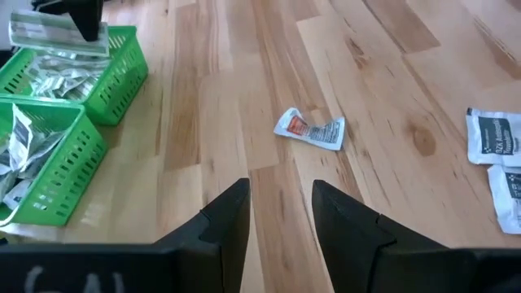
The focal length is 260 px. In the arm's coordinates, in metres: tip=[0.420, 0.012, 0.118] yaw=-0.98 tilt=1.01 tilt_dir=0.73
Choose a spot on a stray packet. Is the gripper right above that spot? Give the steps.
Stray packet: at (309, 129)
Spot straight below the gripper: (307, 259)
Error right in the picture ≈ 0.014 m
Error up in the picture ≈ 0.112 m
Picture right, in the arm's axes = (cos(yaw), sin(yaw)) = (cos(-0.98), sin(-0.98)) = (0.557, -0.830)
Picture up, in the arm's axes = (-sin(yaw), cos(yaw)) = (0.830, 0.557)
Move = error right · picture right + error up · picture up = 0.014 · (0.557, -0.830) + 0.112 · (0.830, 0.557) = (0.101, 0.051) m
Goal = tip + move = (0.420, 0.012) + (0.101, 0.051) = (0.521, 0.063) m
Length of the move = √(0.101² + 0.051²) = 0.113 m
Lined up (within 0.02 m)? 0.113 ≥ 0.02, so no
